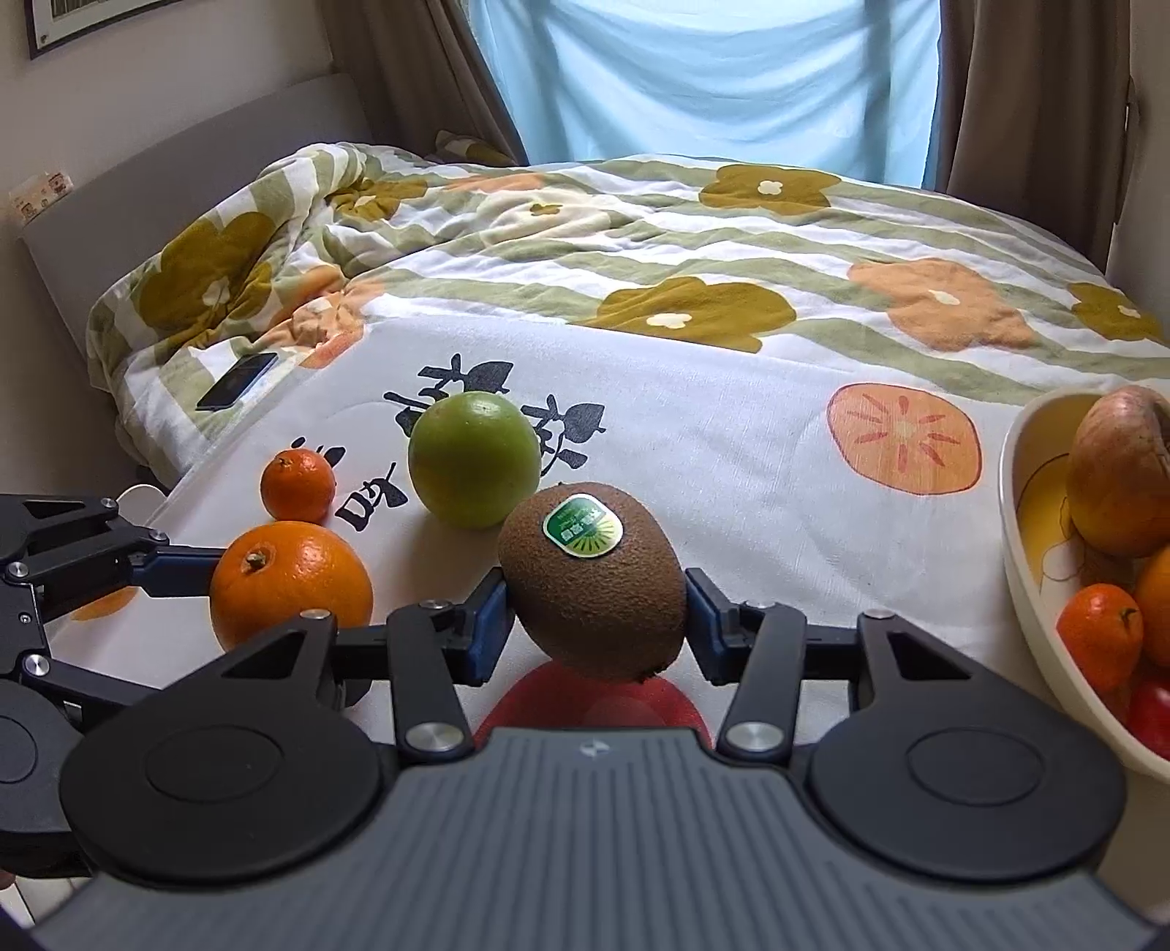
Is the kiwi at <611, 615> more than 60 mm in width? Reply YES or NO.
NO
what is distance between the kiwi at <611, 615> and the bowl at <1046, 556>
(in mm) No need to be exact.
185
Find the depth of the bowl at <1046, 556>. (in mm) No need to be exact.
160
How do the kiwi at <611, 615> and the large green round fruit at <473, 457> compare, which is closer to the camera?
kiwi
